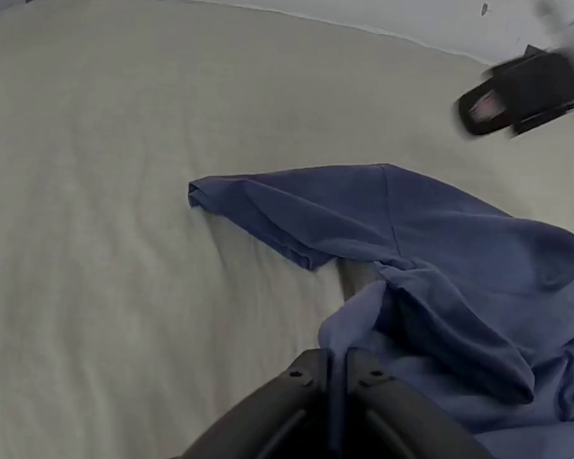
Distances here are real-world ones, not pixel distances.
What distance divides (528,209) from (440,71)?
51.1 cm

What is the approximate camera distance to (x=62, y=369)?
0.21m

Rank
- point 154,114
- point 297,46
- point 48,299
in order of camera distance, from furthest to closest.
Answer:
point 297,46 → point 154,114 → point 48,299

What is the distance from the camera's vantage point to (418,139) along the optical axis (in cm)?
48.1

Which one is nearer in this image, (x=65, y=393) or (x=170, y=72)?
(x=65, y=393)

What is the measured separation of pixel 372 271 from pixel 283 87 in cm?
34.9

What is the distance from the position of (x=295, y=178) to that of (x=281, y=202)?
1.11 inches

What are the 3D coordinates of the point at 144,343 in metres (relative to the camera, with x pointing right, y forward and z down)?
(-0.102, 0.236, 0.080)

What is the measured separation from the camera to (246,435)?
0.07 meters

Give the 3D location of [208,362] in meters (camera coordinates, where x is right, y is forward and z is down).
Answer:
(-0.055, 0.235, 0.091)

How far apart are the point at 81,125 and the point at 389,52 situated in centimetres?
71.2

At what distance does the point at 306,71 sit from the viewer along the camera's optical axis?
0.59 meters

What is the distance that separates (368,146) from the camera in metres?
0.45

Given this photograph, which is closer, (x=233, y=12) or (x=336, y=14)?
(x=233, y=12)

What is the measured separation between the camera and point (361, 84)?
1.942 feet

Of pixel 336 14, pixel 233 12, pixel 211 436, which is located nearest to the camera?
pixel 211 436

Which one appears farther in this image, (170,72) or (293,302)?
(170,72)

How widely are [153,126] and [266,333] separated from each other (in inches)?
11.21

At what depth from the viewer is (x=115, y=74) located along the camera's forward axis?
48.5 centimetres

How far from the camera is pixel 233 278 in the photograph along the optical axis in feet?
0.93

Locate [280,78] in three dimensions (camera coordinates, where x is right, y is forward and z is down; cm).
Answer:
(-1.6, 54.7, -24.3)

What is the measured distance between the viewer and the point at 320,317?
271mm

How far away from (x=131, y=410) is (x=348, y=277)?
0.20 metres
